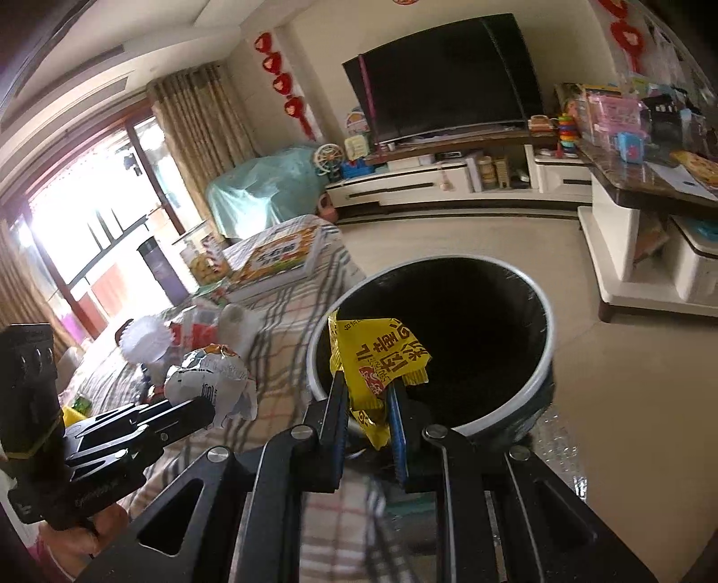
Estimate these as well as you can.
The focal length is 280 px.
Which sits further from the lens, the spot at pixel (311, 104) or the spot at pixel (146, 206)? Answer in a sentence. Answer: Between the spot at pixel (311, 104) and the spot at pixel (146, 206), the one that lies farther from the camera is the spot at pixel (146, 206).
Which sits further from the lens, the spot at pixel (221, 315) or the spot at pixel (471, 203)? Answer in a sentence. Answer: Between the spot at pixel (221, 315) and the spot at pixel (471, 203), the one that lies farther from the camera is the spot at pixel (471, 203).
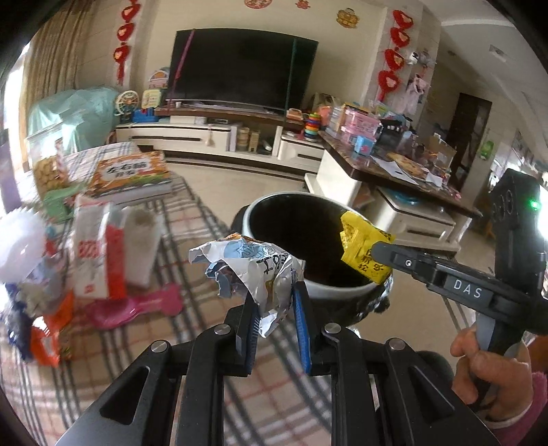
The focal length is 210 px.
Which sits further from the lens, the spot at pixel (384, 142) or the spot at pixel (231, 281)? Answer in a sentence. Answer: Between the spot at pixel (384, 142) and the spot at pixel (231, 281), the one that lies farther from the camera is the spot at pixel (384, 142).
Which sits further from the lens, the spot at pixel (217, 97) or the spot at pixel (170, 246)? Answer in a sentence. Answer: Between the spot at pixel (217, 97) and the spot at pixel (170, 246), the one that lies farther from the camera is the spot at pixel (217, 97).
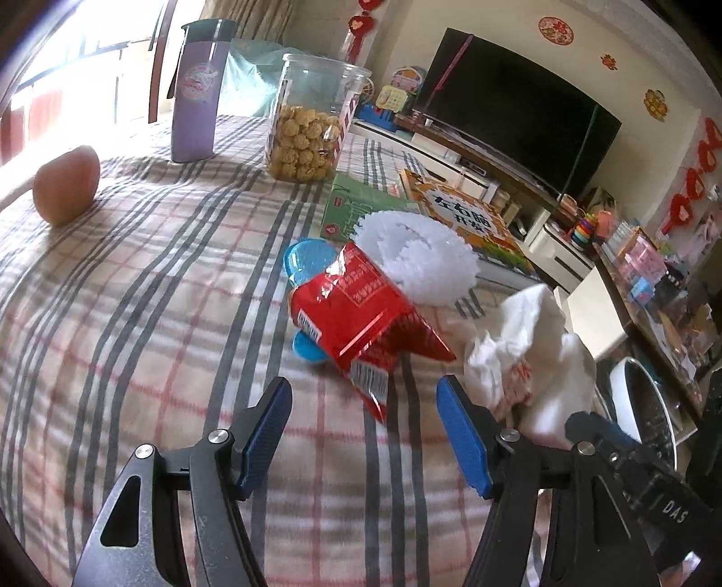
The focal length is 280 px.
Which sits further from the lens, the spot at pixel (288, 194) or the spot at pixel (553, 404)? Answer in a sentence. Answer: Between the spot at pixel (288, 194) and the spot at pixel (553, 404), the one that lies farther from the camera is the spot at pixel (288, 194).
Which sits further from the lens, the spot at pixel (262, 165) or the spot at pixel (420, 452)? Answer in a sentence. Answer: Between the spot at pixel (262, 165) and the spot at pixel (420, 452), the one that lies farther from the camera is the spot at pixel (262, 165).
